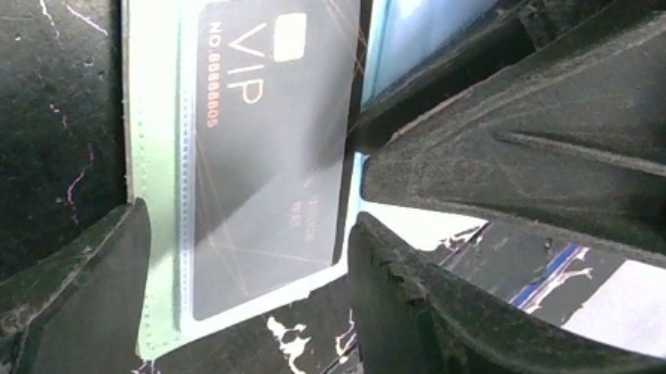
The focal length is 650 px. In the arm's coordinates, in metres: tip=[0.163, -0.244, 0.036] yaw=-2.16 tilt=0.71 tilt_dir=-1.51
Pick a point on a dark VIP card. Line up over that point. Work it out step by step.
Dark VIP card: at (280, 40)
Spot straight below the gripper: (211, 193)
Gap right in the image ≈ 0.021 m
Gap up in the image ≈ 0.036 m
Image right, in the arm's axes = (cos(yaw), sin(yaw)) = (cos(-2.16), sin(-2.16)) = (-0.556, -0.831)
Image up, in the arm's axes = (-sin(yaw), cos(yaw)) = (0.831, -0.556)
Move = gap right × image right + gap up × image up = 0.021 × (-0.556, -0.831) + 0.036 × (0.831, -0.556) = (0.018, -0.037) m
Target = tip + move = (0.163, -0.244) + (0.018, -0.037) = (0.181, -0.281) m
Length of the move = √(0.018² + (-0.037)²) = 0.041 m
Lined up before the move (within 0.02 m)? 0.041 ≥ 0.02, so no
